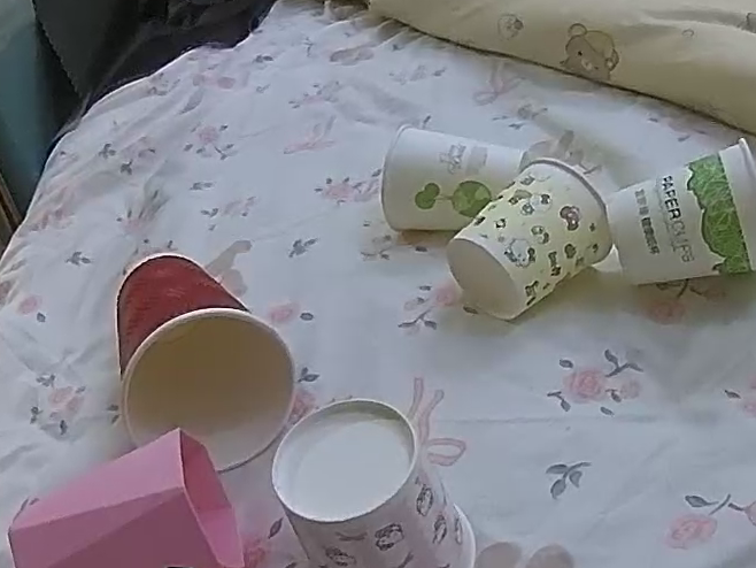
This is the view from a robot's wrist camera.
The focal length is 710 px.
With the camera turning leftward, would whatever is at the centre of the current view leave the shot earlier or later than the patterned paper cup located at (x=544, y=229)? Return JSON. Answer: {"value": "later"}
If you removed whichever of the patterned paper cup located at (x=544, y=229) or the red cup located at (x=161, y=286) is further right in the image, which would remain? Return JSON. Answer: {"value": "the red cup"}
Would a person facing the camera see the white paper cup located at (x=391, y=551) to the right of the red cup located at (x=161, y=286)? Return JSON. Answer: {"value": "no"}
